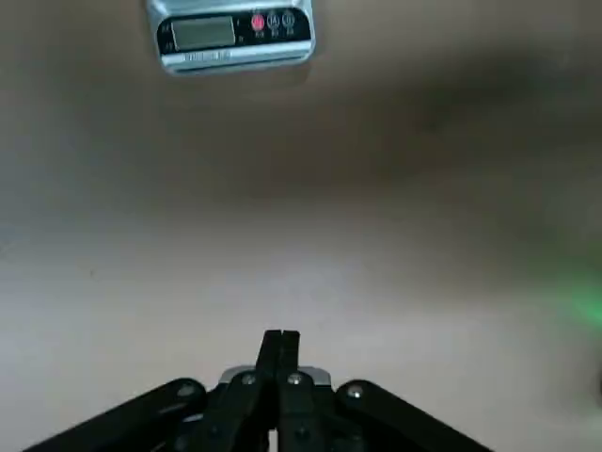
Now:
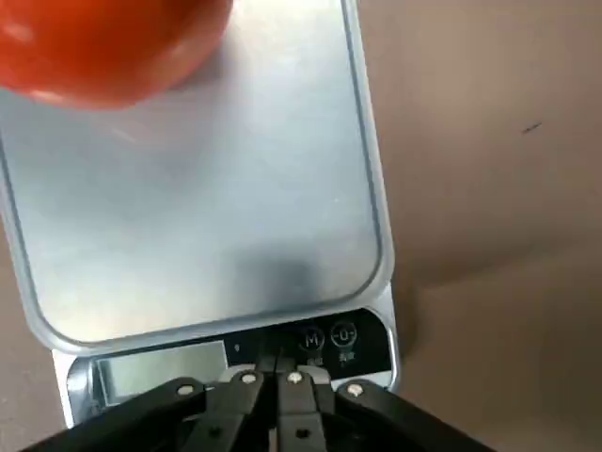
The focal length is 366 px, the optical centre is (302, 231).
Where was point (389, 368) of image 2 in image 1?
[310, 39]
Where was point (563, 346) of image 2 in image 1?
[399, 51]
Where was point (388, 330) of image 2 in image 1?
[309, 20]
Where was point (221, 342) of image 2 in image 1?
[230, 19]
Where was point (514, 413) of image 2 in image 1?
[375, 86]
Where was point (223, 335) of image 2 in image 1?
[231, 13]
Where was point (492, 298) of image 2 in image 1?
[364, 23]
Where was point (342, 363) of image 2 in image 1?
[288, 35]
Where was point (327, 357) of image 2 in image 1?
[280, 31]
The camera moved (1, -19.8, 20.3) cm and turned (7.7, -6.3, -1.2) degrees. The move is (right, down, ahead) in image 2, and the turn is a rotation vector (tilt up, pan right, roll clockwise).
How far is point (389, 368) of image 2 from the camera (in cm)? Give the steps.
Match in image 1: (310, 39)
Lens distortion: small
With the camera's turn undone = (310, 39) rotated by (-7.7, 6.3, 1.2) degrees = (352, 97)
Parallax in y = 97 − 368 = -271 px
Pixels from centre = 97 − 231 = -134 px
Depth = (focal length × move down − pixels from centre × move ahead) / parallax = (366 × (-19.8) − (-134) × 20.3) / (-271) = (-7246.8 − (-2720.2)) / (-271) = -4526.6 / (-271) = 16.7 cm
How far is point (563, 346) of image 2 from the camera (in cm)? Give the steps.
Match in image 1: (399, 51)
Lens distortion: small
With the camera's turn undone = (399, 51) rotated by (-7.7, 6.3, 1.2) degrees = (440, 106)
Parallax in y = 106 − 346 = -240 px
Pixels from centre = 106 − 231 = -125 px
Depth = (focal length × move down − pixels from centre × move ahead) / parallax = (366 × (-19.8) − (-125) × 20.3) / (-240) = (-7246.8 − (-2537.5)) / (-240) = -4709.3 / (-240) = 19.6 cm
